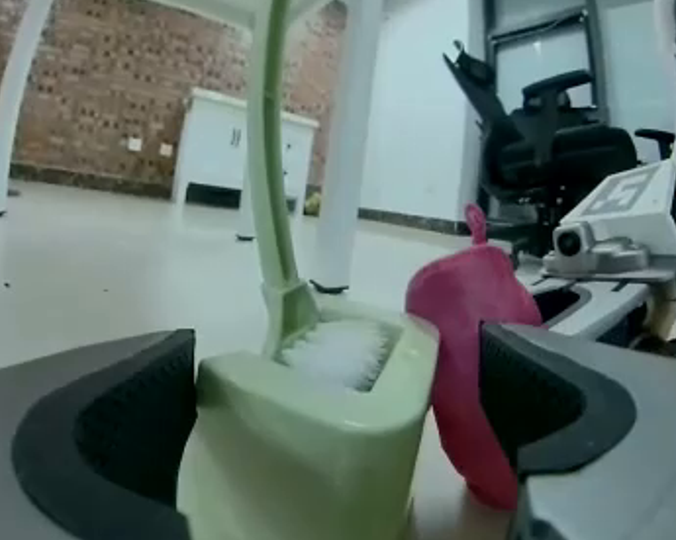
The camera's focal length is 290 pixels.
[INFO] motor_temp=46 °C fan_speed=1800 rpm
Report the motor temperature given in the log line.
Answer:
The motor temperature is 46 °C.
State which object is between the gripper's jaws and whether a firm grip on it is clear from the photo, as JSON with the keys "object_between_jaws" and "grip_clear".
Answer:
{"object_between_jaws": "pale green toilet brush holder with brush", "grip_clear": false}
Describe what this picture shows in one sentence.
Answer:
A gripper's two jaws are on either side of a pale green toilet brush and its holder, with a pink cloth-like item beside it and a room with a brick-patterned wall behind.
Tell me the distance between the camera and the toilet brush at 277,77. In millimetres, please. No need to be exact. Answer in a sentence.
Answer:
Its depth is about 110 mm.
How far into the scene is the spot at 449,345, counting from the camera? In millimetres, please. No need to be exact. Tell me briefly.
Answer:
Somewhere near 132 mm.
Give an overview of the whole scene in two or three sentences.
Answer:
The view is from low down in a room with a pale, shiny floor, a brick-patterned wall and a white cabinet at the back. A pale green brush and holder stand in the foreground between dark-padded gripper jaws, next to a pink item with a loop on top. On the right are a black office chair and some white and grey equipment with a camera-like lens.
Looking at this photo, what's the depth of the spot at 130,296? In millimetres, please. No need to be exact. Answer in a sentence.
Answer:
I'd say 373 mm.
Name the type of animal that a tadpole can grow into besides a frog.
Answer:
A toad.
